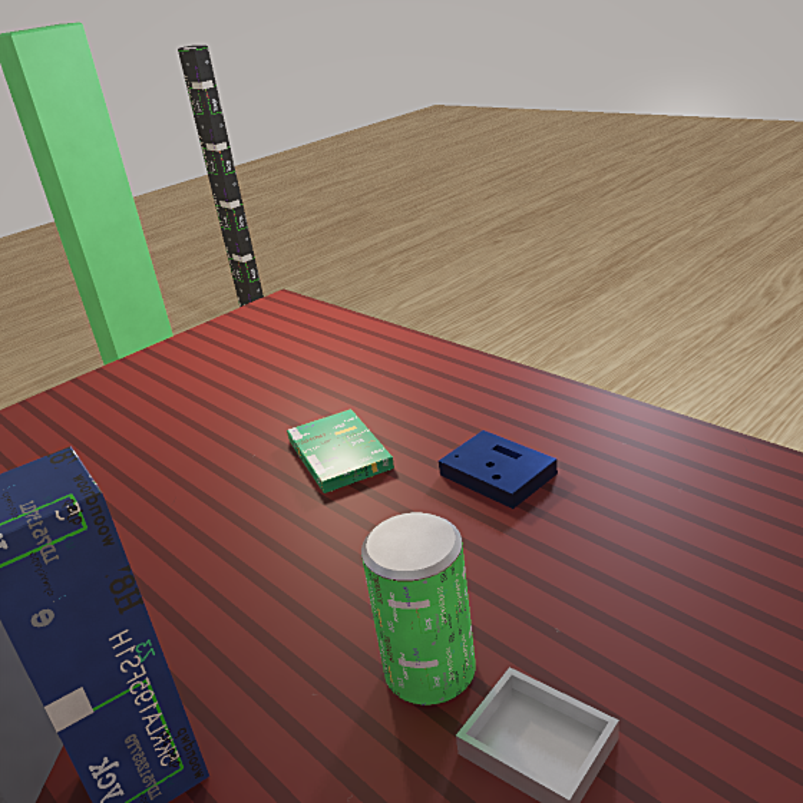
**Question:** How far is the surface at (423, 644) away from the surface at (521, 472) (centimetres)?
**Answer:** 26.4 cm.

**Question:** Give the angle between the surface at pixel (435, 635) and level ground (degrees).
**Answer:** 90 deg.

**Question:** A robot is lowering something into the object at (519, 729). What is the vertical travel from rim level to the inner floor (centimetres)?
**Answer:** 1.4 cm.

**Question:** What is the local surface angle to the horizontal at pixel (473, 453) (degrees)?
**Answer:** 0 deg.

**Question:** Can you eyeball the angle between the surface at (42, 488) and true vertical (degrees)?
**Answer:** 90 deg.

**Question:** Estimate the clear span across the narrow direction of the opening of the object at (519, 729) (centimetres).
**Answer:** 5.6 cm.

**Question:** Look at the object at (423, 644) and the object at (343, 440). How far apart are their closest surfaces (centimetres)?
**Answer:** 21.9 cm.

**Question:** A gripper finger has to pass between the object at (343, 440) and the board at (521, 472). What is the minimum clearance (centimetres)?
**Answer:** 5.0 cm.

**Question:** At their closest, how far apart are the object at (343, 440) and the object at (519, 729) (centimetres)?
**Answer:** 29.2 cm.

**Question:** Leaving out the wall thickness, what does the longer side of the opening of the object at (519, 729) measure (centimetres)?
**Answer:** 7.1 cm.

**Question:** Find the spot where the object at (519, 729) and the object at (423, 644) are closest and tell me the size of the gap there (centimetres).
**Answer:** 2.3 cm.

